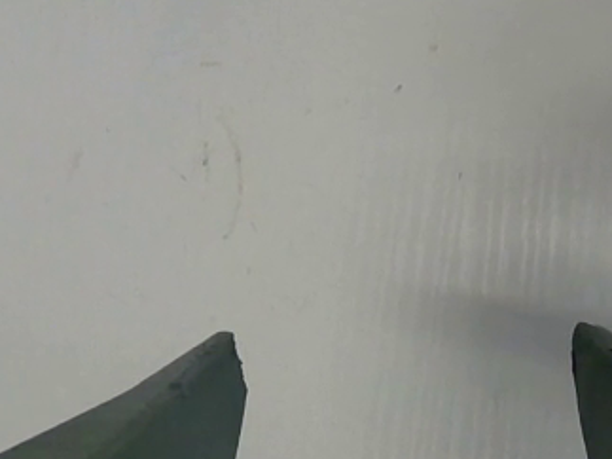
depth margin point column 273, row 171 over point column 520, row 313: 6.0 cm.
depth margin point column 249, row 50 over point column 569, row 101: 7.6 cm.
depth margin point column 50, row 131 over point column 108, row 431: 24.8 cm.
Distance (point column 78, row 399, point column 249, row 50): 16.4 cm.
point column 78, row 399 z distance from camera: 32.5 cm.
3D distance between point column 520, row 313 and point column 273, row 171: 10.3 cm.
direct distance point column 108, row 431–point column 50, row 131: 27.1 cm.
